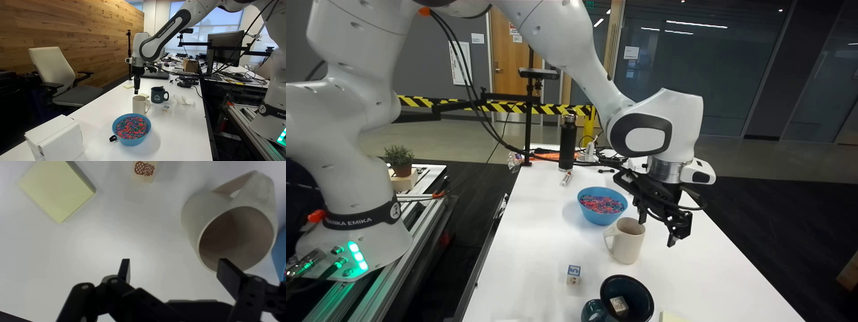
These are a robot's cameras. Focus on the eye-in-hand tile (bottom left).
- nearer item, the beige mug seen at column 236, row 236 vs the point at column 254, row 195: The point at column 254, row 195
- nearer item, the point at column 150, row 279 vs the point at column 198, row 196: The point at column 198, row 196
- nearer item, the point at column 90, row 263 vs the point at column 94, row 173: The point at column 94, row 173
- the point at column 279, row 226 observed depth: 26.7 cm
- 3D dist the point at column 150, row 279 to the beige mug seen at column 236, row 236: 17.3 cm
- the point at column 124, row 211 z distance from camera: 26.5 cm
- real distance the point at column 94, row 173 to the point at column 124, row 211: 7.0 cm
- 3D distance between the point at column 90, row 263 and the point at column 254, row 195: 27.2 cm
